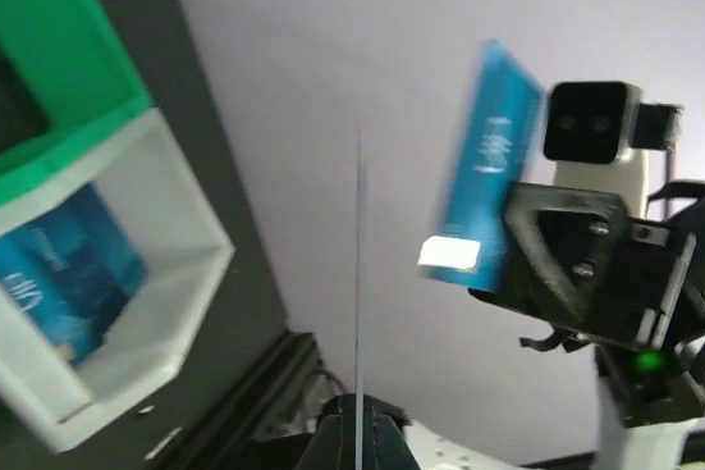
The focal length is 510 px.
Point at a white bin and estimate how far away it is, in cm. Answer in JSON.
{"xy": [138, 169], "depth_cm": 35.0}
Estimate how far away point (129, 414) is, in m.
0.348
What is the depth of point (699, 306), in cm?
29.8
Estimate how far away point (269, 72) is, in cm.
70.9
